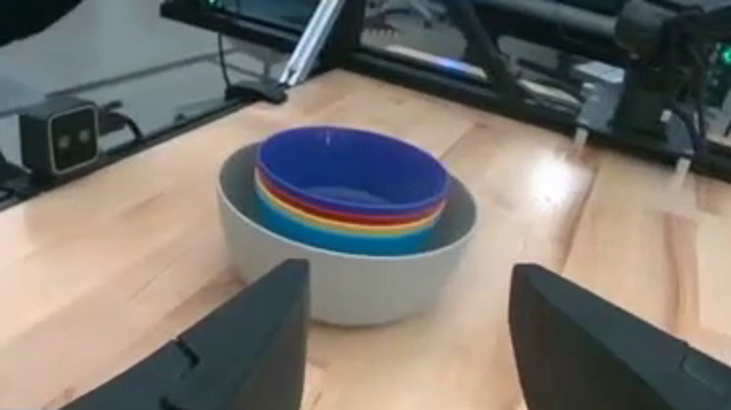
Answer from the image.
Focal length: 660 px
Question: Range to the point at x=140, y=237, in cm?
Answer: 42.2

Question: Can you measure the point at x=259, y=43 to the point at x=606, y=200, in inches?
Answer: 19.8

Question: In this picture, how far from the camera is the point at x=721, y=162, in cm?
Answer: 69.3

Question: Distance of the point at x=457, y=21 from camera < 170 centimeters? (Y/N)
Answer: Y.

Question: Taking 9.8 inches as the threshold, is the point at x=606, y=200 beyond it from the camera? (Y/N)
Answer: Y.

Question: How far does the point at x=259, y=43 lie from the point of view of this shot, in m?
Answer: 0.872

